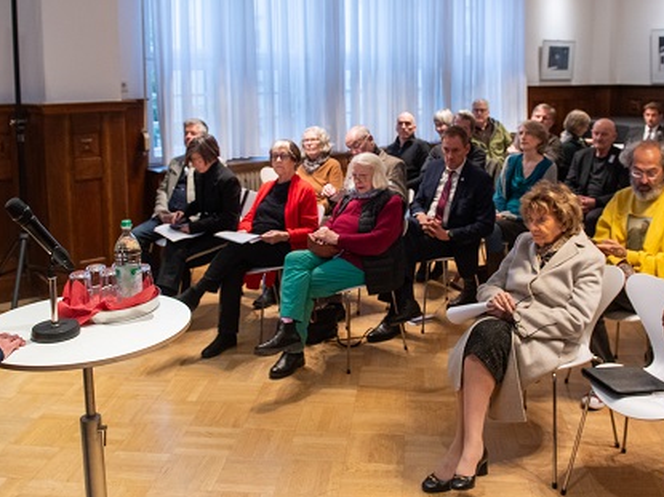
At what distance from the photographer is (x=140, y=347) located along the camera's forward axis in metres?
2.39

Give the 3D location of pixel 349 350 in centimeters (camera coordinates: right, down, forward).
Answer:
(10, 58, 486)

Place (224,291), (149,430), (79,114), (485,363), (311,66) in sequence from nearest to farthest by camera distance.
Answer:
(485,363) < (149,430) < (224,291) < (79,114) < (311,66)

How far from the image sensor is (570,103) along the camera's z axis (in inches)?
459

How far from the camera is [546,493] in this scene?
11.3 feet

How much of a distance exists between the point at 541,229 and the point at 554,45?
8181mm

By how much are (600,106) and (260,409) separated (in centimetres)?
931

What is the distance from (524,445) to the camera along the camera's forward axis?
386cm

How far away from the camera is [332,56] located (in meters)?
8.12

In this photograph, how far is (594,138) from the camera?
20.1 ft

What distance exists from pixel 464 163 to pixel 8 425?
311 centimetres

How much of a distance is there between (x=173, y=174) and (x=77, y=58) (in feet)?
3.51

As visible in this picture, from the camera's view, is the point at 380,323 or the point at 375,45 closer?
the point at 380,323

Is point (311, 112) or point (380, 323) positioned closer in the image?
point (380, 323)

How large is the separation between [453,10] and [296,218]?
5.20 meters

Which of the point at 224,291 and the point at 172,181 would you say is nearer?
the point at 224,291

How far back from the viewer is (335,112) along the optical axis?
8.25 metres

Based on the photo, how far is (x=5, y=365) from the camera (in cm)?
229

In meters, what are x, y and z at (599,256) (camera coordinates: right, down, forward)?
(1.14, 0.03, 3.64)

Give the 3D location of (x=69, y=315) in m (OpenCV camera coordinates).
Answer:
(-0.82, 0.21, 2.70)

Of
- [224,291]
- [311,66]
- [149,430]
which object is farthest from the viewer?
[311,66]

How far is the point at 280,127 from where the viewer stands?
782 cm

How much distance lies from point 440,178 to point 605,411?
82.4 inches
